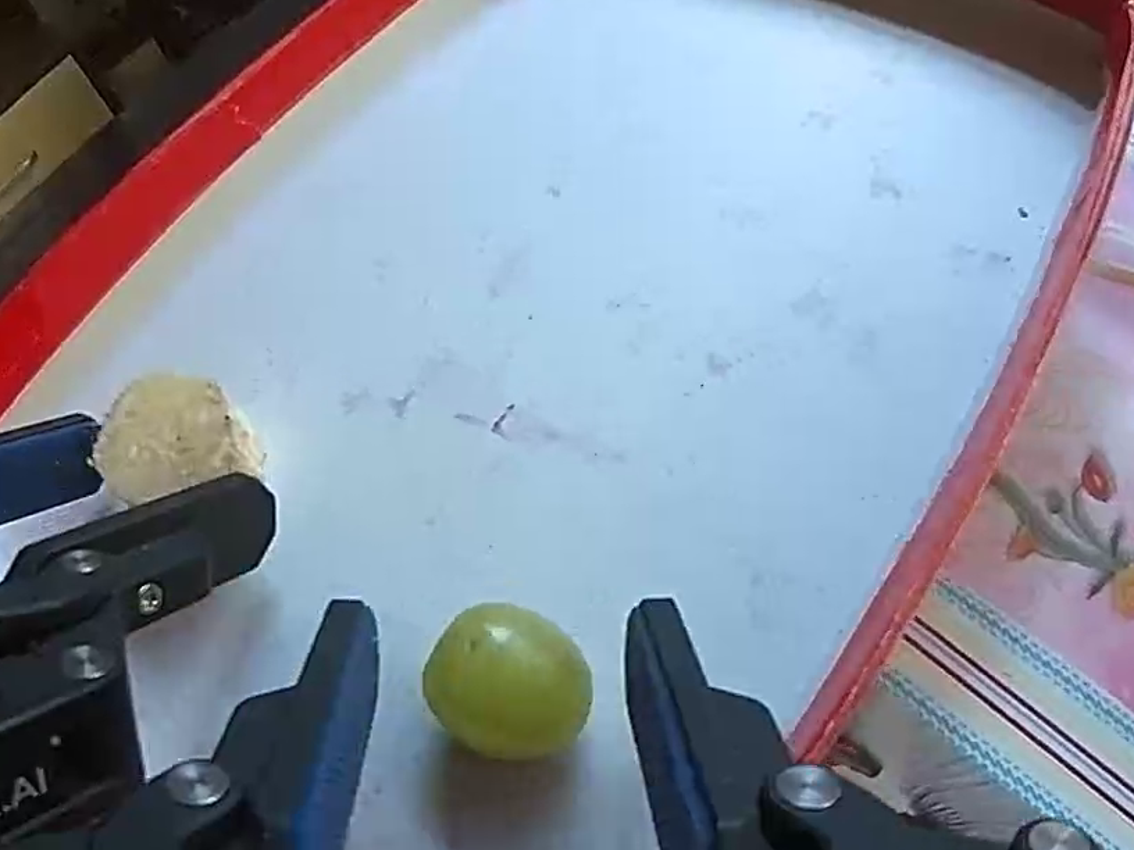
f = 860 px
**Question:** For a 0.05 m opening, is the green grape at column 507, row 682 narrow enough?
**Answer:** Yes

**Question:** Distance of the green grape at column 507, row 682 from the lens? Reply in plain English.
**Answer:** The green grape at column 507, row 682 sits about 0.12 m away.

